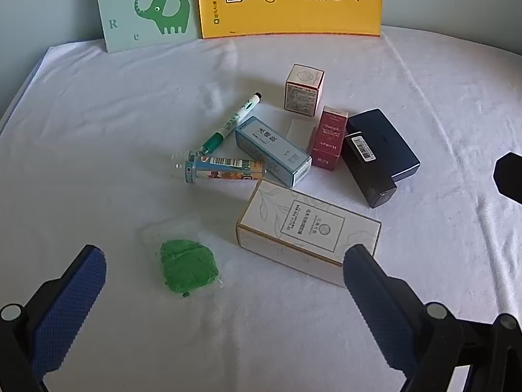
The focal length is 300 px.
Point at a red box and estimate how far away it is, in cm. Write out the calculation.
Pixel: (329, 145)
Edge pixels: (312, 135), (343, 143)
Apparent span = √((343 - 312)² + (143 - 135)²) = 32 px
Real span ≈ 3.2 cm
Depth = focal length · real span / apparent span = 300 · 3.2 / 32 = 30.0 cm
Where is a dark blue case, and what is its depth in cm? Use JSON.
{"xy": [387, 145], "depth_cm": 27.6}
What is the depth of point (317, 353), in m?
0.19
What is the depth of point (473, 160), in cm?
27.6
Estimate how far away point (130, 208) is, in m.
0.28
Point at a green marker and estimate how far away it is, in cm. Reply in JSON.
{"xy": [232, 122], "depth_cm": 32.1}
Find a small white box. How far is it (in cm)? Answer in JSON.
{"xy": [303, 89], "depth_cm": 30.9}
